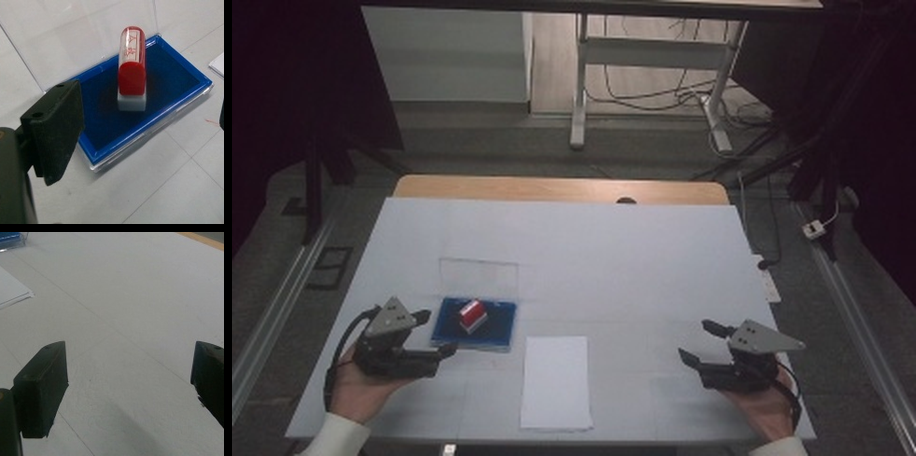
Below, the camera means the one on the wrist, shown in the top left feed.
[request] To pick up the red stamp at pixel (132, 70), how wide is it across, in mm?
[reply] Around 19mm across.
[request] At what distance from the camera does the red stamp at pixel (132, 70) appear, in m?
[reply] I'd estimate 0.140m.
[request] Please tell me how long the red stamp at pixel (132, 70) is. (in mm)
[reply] Maybe 67mm.
